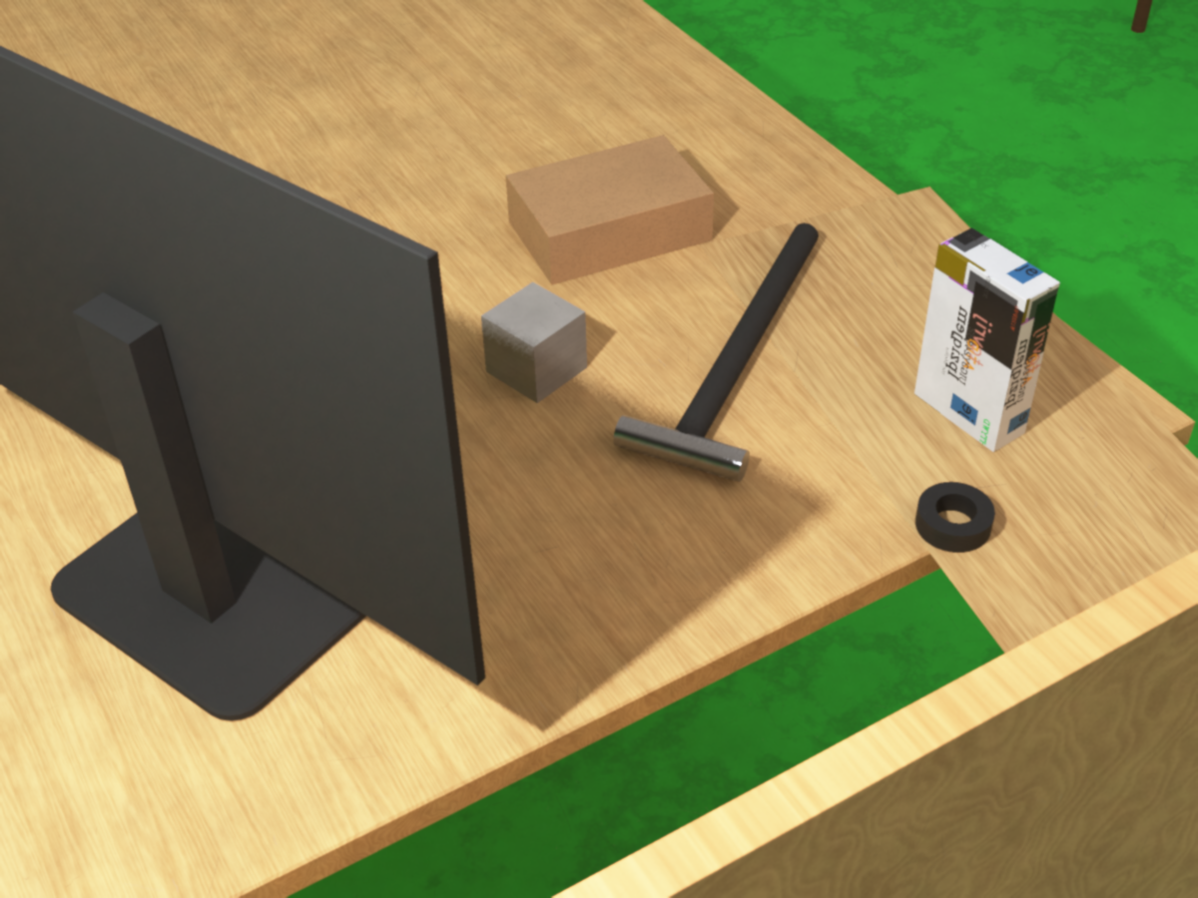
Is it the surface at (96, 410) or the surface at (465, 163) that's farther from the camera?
The surface at (465, 163)
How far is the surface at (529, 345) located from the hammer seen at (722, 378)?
Roughly 0.5 feet
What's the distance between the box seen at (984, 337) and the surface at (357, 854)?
Roughly 2.0 feet
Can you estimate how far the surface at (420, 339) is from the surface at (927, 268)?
Roughly 2.6 feet
